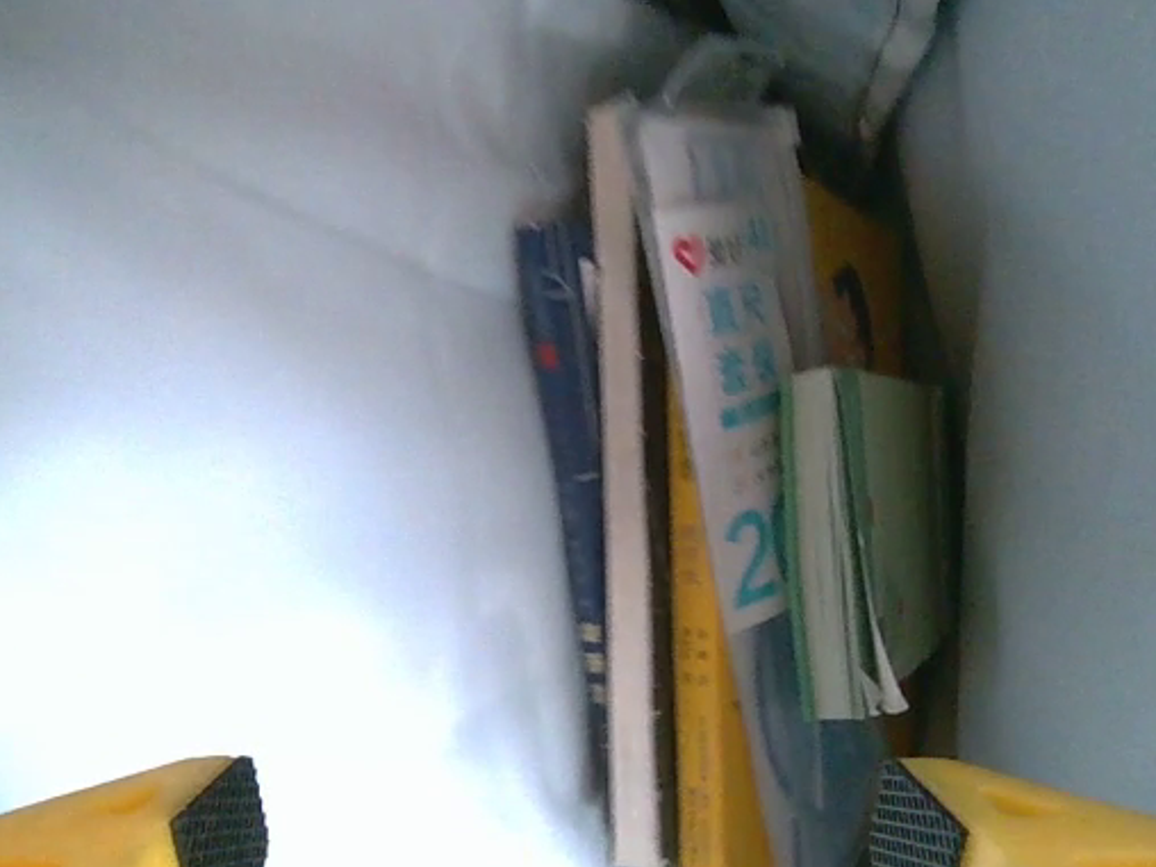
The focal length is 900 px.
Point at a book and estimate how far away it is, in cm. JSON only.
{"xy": [633, 356], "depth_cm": 23.5}
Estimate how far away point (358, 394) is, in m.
0.202
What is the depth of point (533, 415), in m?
0.241
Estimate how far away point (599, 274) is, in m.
0.240
